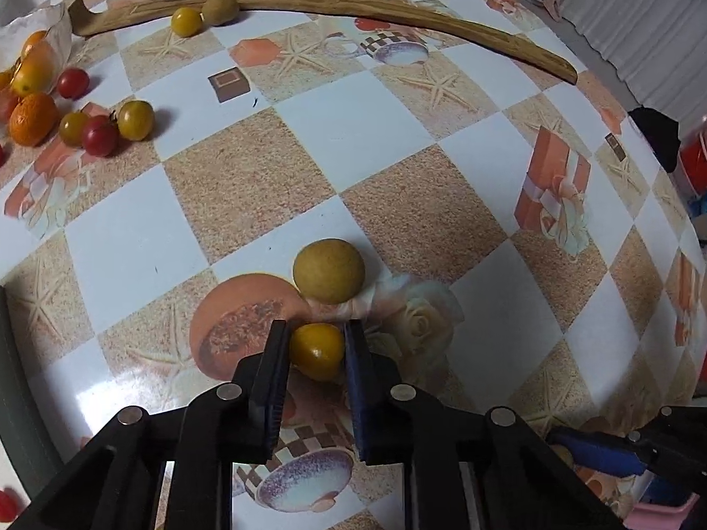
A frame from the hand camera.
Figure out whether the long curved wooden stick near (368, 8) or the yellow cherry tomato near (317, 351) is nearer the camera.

The yellow cherry tomato.

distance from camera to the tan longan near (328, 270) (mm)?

About 118 millimeters.

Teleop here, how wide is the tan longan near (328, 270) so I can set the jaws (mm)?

About 28 millimeters.

